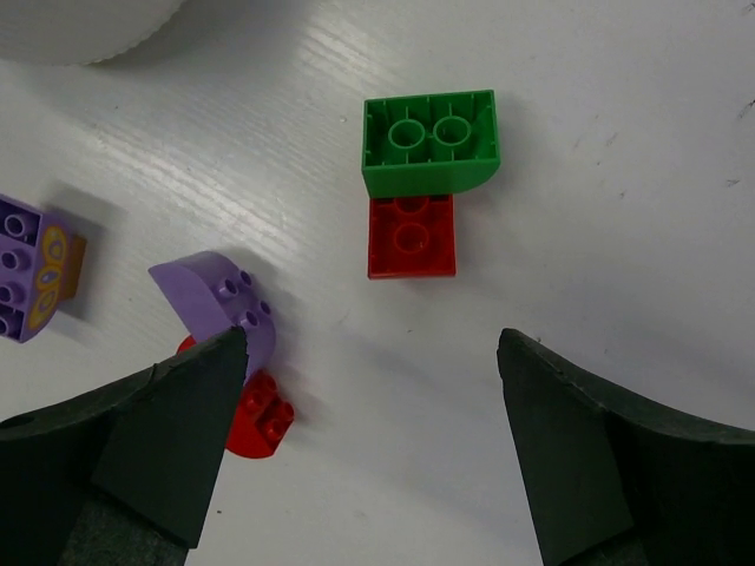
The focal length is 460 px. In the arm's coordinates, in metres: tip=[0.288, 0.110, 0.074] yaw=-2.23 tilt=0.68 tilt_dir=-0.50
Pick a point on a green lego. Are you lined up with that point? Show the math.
Green lego: at (431, 144)
Where the gripper would land if lowered straight down: (394, 293)
Offset right in the picture ~ 0.016 m
Offset up in the picture ~ 0.062 m
Picture right, in the arm's axes = (cos(yaw), sin(yaw)) = (cos(-2.23), sin(-2.23)) = (-0.612, -0.790)
Picture up, in the arm's axes = (-sin(yaw), cos(yaw)) = (0.790, -0.612)
Move = offset right * picture right + offset up * picture up = 0.016 * (-0.612, -0.790) + 0.062 * (0.790, -0.612) = (0.039, -0.051) m
New position = tip + move = (0.288, 0.110) + (0.039, -0.051) = (0.327, 0.059) m
Distance to move = sqrt(0.039**2 + (-0.051)**2) = 0.064 m
Lined up (within 0.02 m)? 0.064 >= 0.02, so no
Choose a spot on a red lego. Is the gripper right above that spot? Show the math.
Red lego: at (413, 244)
Where the gripper would land if lowered straight down: (394, 293)
Offset right in the picture ~ 0.010 m
Offset up in the picture ~ 0.026 m
Picture right, in the arm's axes = (cos(yaw), sin(yaw)) = (cos(-2.23), sin(-2.23)) = (-0.612, -0.790)
Picture up, in the arm's axes = (-sin(yaw), cos(yaw)) = (0.790, -0.612)
Move = offset right * picture right + offset up * picture up = 0.010 * (-0.612, -0.790) + 0.026 * (0.790, -0.612) = (0.014, -0.024) m
New position = tip + move = (0.288, 0.110) + (0.014, -0.024) = (0.302, 0.086) m
Distance to move = sqrt(0.014**2 + (-0.024)**2) = 0.028 m
Lined up (within 0.02 m)? 0.028 >= 0.02, so no
